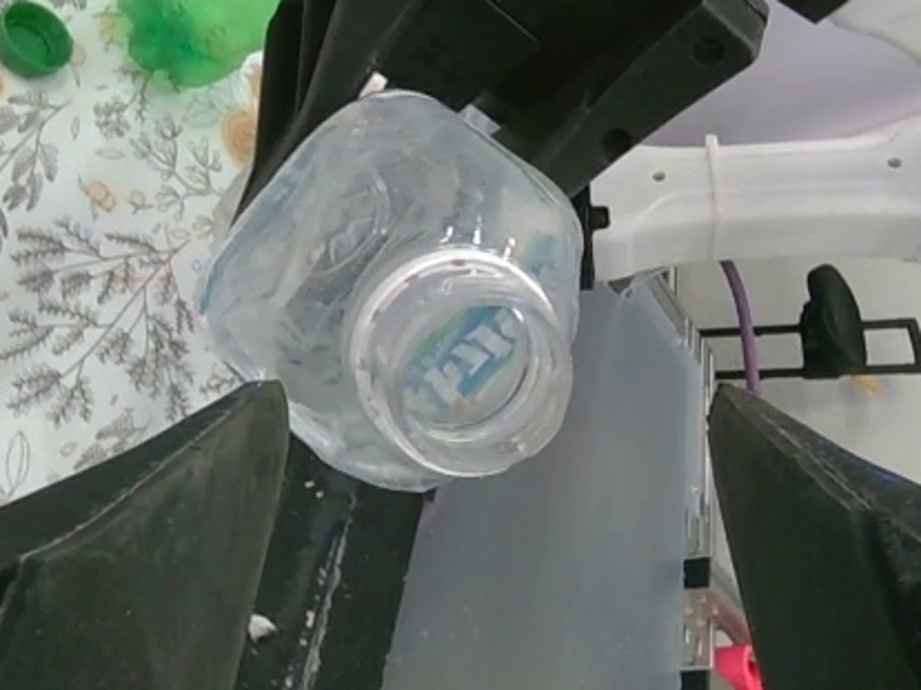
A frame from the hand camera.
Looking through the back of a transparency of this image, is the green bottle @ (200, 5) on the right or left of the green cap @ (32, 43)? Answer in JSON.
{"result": "left"}
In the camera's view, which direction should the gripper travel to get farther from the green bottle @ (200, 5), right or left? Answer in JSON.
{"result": "right"}
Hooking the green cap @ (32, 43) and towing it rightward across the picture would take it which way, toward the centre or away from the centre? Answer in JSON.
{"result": "toward the centre"}
